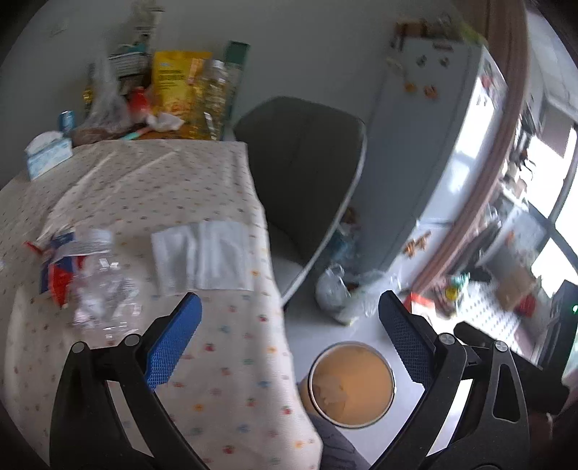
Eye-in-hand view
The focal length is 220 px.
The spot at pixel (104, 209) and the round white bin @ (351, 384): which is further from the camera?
the round white bin @ (351, 384)
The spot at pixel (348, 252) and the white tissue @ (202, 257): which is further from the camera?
the spot at pixel (348, 252)
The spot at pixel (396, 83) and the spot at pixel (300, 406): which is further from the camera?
the spot at pixel (396, 83)
